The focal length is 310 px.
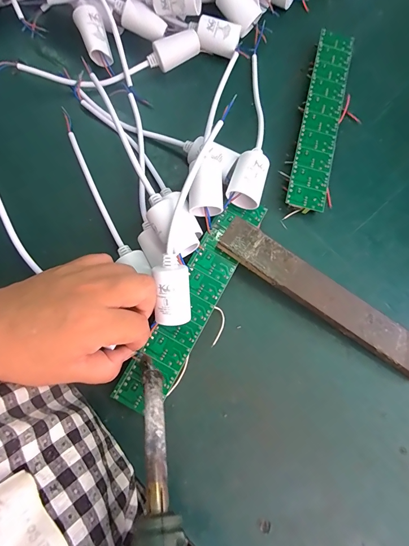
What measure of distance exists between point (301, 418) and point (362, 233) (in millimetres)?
179

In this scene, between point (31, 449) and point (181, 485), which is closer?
point (31, 449)

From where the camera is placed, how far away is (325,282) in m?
0.27

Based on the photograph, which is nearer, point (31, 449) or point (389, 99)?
point (31, 449)

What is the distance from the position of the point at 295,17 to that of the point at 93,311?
388 millimetres

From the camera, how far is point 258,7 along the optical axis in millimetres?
320

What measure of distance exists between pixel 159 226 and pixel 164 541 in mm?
194

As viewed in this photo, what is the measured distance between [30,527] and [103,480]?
47 millimetres

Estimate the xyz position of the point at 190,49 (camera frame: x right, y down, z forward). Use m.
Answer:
(-0.014, -0.221, 0.311)

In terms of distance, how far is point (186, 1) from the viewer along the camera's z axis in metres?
0.30

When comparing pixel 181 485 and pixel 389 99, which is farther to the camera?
pixel 389 99

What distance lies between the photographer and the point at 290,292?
10.51 inches

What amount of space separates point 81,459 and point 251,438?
13.4 centimetres

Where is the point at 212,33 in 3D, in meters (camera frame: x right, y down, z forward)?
(0.008, -0.241, 0.316)

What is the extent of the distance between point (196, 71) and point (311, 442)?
1.256ft

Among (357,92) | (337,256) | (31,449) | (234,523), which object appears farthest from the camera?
(357,92)

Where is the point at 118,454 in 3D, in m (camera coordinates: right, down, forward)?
(-0.066, 0.138, 0.239)

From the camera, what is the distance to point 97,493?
0.646 ft

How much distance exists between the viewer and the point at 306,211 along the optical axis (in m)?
0.30

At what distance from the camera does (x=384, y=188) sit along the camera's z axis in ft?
1.03

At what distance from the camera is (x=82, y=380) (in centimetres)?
21.9

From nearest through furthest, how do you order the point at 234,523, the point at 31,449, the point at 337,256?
the point at 31,449 < the point at 234,523 < the point at 337,256

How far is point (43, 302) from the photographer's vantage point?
20.0cm
